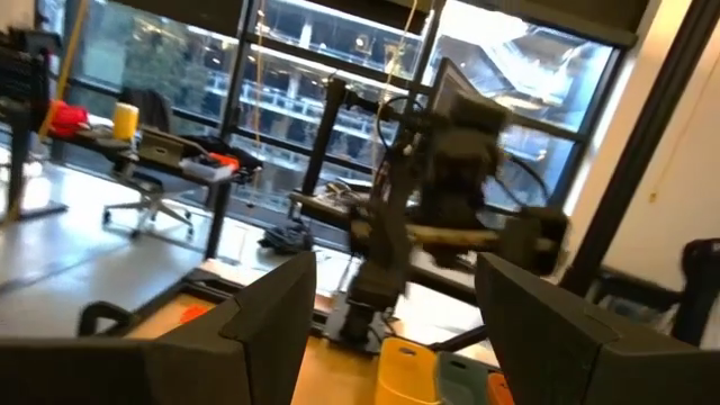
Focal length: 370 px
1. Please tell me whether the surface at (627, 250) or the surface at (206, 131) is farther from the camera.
The surface at (206, 131)
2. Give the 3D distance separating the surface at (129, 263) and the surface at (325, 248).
Around 1.61 m
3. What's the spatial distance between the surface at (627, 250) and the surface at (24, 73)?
Around 4.17 m
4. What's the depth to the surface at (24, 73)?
Around 1.80 m
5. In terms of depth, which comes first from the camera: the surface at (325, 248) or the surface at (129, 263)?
The surface at (129, 263)
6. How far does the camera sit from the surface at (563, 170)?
Around 3.55 m
